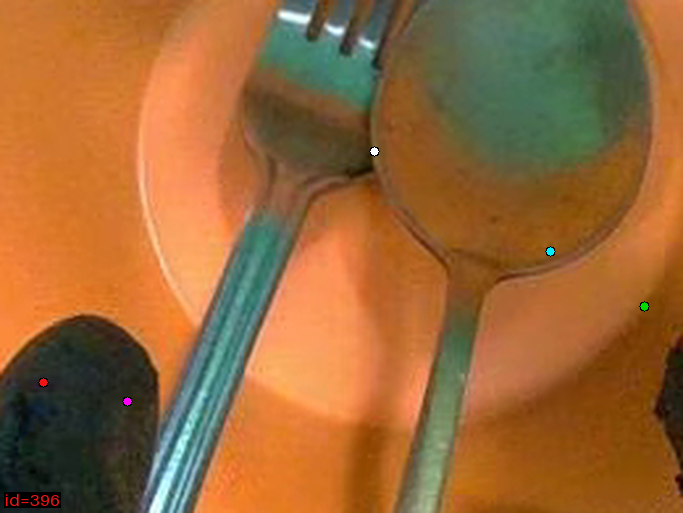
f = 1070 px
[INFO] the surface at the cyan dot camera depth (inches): 5.8
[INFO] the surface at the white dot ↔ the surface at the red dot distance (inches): 3.2
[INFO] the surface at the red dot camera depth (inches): 3.3
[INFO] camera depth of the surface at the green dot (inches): 6.0
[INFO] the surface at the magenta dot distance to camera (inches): 3.5
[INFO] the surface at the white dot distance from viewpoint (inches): 6.1
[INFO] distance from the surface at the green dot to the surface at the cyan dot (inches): 0.7
